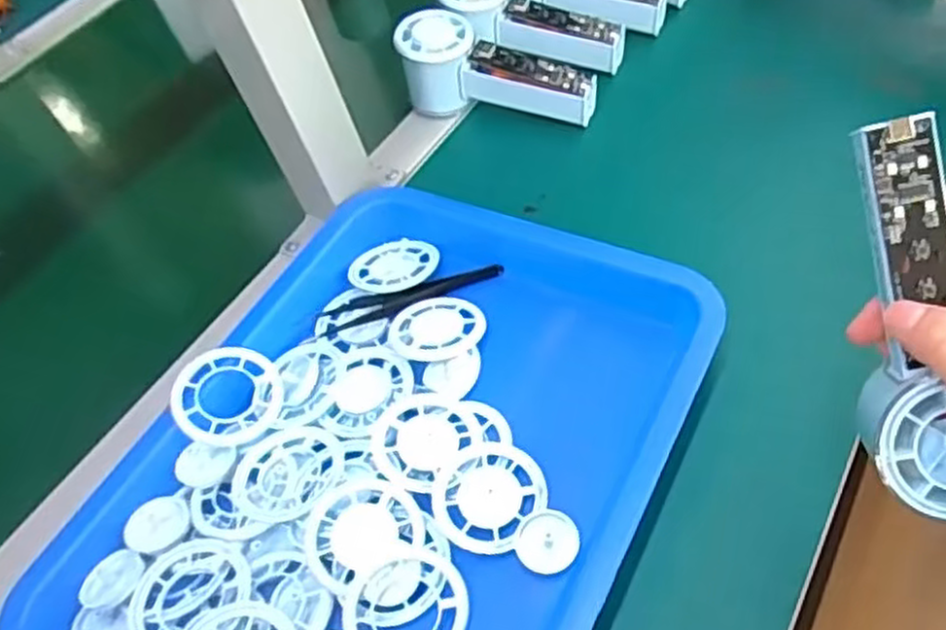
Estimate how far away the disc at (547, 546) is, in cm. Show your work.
Opposite edges: (513, 544), (580, 543)
Physical size: about 3.3 cm
Size in the image = sqrt((580 - 513)^2 + (544 - 543)^2) = 67 px
Focal length: about 770 px
Distance from the camera = focal length * physical size / size in the image = 770 * 3.3 / 67 = 37.9 cm
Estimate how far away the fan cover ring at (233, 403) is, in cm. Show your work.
Opposite edges: (170, 397), (283, 397)
Physical size: about 6.5 cm
Size in the image = 283 - 170 = 113 px
Distance from the camera = focal length * physical size / size in the image = 770 * 6.5 / 113 = 44.3 cm
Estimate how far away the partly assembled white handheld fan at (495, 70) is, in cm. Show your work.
Opposite edges: (400, 63), (597, 76)
Physical size: about 14.9 cm
Size in the image = sqrt((597 - 400)^2 + (76 - 63)^2) = 197 px
Distance from the camera = focal length * physical size / size in the image = 770 * 14.9 / 197 = 58.2 cm
